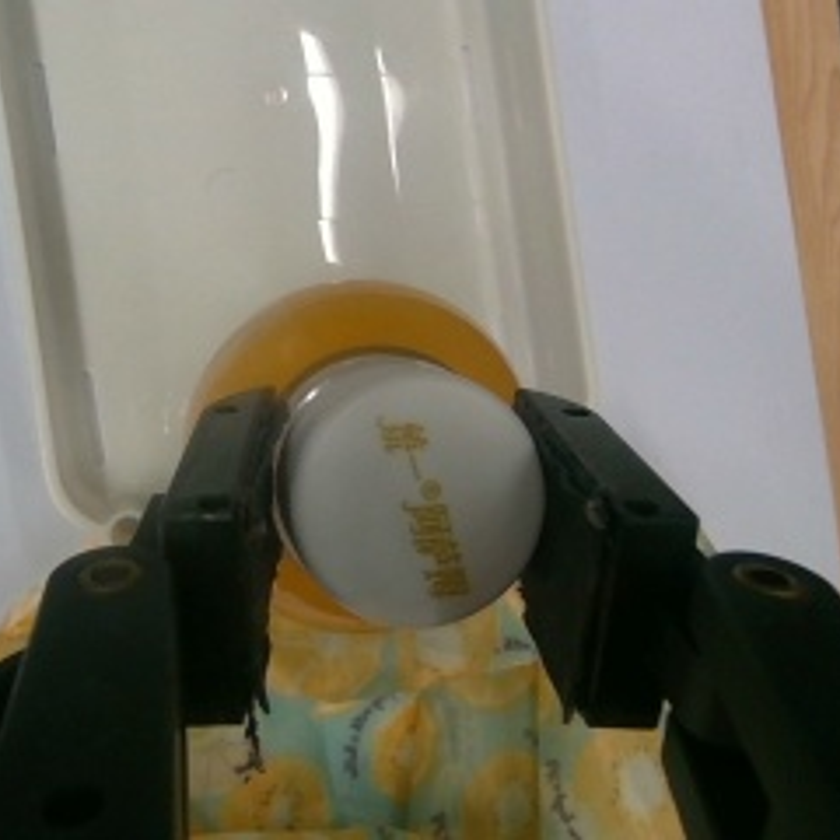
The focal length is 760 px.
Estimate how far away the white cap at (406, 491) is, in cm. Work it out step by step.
Real size ≈ 3.1 cm
Endpoints: (281, 491), (540, 491)
Size in the image = 540 - 281 = 259 px
Depth = focal length × real size / size in the image = 760 × 3.1 / 259 = 9.1 cm
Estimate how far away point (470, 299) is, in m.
0.324
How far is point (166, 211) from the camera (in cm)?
29.2
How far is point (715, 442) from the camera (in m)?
0.359
